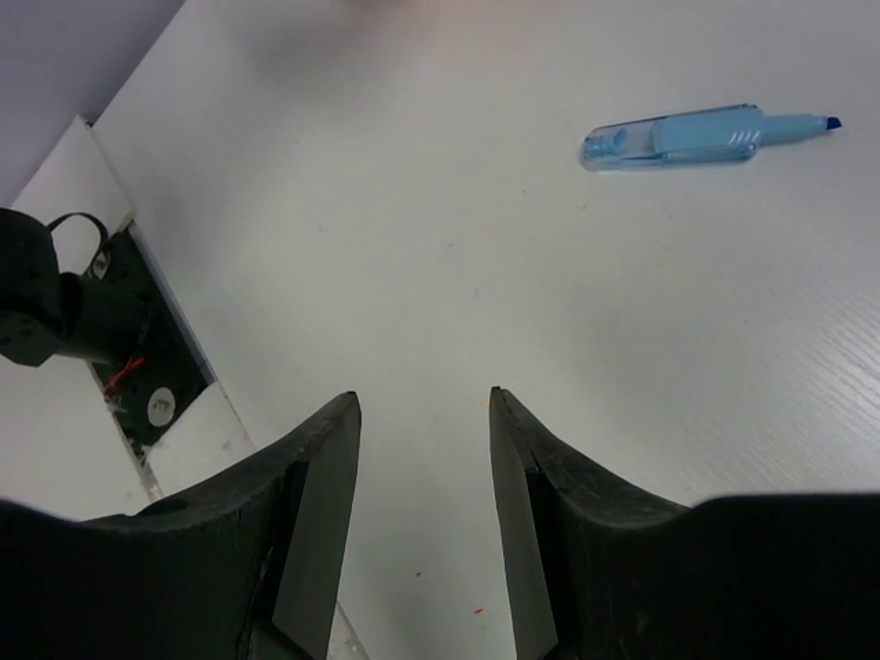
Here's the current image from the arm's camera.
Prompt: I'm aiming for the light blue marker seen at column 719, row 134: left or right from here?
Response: right

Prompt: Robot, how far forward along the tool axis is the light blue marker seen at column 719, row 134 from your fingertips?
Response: 0.157m

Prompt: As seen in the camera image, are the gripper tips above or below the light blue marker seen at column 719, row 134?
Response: below

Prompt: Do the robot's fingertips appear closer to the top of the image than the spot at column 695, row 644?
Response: yes

